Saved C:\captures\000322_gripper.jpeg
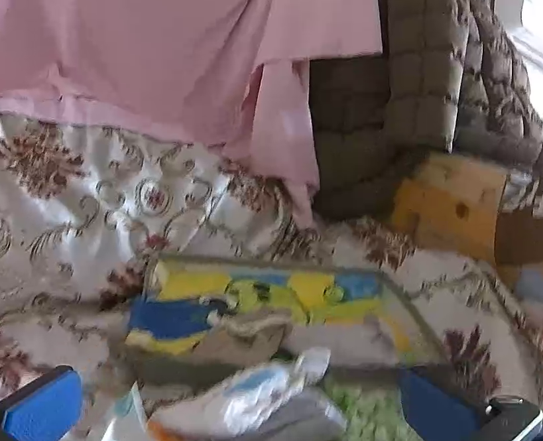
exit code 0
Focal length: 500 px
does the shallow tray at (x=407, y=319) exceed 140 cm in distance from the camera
No
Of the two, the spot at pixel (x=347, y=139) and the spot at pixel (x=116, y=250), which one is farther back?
The spot at pixel (x=347, y=139)
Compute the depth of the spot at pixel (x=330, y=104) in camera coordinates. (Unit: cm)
98.9 cm
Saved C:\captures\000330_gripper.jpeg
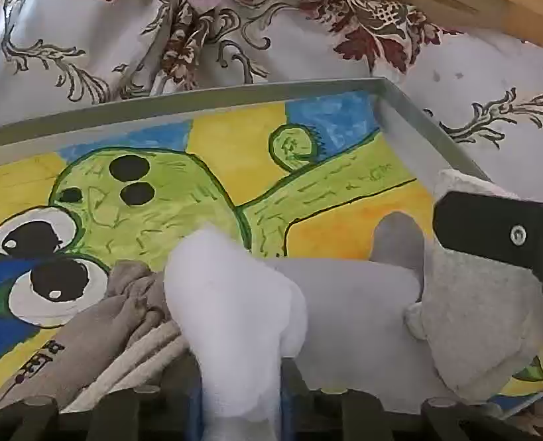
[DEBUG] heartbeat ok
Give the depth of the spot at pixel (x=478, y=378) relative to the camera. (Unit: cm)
16.9 cm
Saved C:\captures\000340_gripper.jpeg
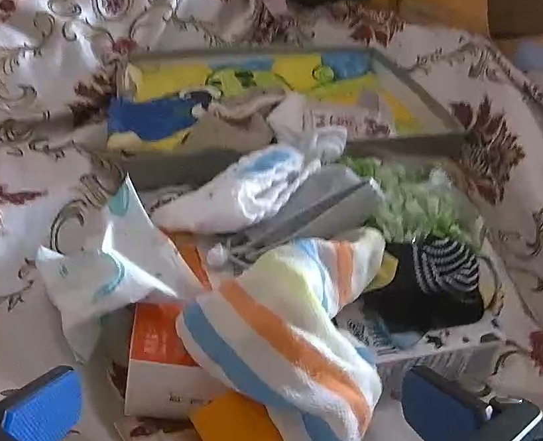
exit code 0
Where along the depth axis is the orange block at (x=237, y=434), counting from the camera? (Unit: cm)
20.5 cm
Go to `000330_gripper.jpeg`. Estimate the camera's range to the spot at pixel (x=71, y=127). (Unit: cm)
30.2 cm
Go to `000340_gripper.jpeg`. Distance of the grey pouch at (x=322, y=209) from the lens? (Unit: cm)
30.4 cm
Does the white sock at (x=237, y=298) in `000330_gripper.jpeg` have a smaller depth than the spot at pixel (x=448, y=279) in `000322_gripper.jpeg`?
Yes
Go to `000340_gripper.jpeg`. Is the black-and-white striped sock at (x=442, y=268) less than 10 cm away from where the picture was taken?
No
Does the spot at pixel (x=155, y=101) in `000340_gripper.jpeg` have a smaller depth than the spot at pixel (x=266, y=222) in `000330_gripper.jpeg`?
No
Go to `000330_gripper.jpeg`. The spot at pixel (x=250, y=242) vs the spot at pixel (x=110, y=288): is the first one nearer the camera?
No
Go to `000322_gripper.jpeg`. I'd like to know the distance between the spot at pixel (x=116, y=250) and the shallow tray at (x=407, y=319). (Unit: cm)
41.4 cm
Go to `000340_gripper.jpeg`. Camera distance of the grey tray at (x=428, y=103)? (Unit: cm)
55.8 cm
